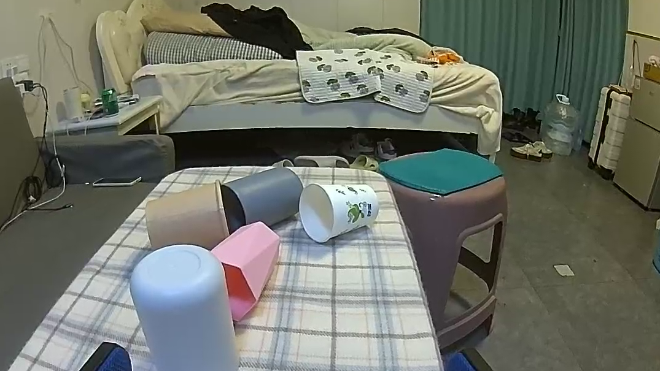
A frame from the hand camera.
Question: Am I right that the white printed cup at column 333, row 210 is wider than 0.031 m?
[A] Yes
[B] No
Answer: [A] Yes

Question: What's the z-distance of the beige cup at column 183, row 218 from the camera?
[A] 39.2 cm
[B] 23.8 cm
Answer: [A] 39.2 cm

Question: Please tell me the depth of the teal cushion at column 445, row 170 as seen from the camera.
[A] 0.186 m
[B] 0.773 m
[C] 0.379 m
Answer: [B] 0.773 m

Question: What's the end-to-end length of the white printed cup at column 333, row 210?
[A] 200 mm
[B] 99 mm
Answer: [B] 99 mm

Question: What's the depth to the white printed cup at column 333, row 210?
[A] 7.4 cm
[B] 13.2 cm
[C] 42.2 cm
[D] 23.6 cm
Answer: [C] 42.2 cm

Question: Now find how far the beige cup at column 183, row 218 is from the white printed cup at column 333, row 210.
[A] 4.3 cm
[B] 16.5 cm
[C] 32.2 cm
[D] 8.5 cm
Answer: [B] 16.5 cm

